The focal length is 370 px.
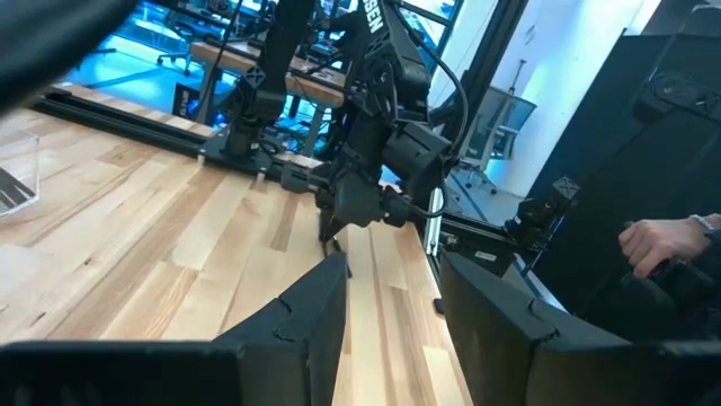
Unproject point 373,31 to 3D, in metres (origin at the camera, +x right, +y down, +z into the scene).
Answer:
(0.012, -0.204, 0.423)

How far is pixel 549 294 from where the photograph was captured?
2.383m

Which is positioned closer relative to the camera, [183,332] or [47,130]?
[183,332]

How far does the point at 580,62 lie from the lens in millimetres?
3154

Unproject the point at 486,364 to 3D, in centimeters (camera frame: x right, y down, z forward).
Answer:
(2.6, 3.4, 7.7)

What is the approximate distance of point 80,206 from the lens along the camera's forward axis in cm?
43.5

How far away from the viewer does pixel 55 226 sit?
39.4cm

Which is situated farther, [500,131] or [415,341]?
[500,131]

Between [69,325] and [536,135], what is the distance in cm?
374.2

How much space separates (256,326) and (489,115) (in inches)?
143.66

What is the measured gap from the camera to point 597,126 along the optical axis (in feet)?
7.705

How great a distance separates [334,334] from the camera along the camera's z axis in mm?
82

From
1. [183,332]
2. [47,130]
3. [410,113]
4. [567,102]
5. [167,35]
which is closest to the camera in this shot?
[183,332]

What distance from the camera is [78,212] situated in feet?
1.397

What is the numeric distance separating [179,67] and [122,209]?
398.5 cm

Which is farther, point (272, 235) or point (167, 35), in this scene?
point (167, 35)

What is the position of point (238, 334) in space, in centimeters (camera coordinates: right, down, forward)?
(-2.1, 2.1, 6.1)

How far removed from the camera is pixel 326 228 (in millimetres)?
515

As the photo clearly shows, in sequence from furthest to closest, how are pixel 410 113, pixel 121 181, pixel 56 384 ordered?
pixel 121 181, pixel 410 113, pixel 56 384

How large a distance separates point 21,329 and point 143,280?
9.9cm

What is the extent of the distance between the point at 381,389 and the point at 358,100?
12.13 inches

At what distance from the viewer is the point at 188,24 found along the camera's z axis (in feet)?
11.483

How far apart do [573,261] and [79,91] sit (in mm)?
2504
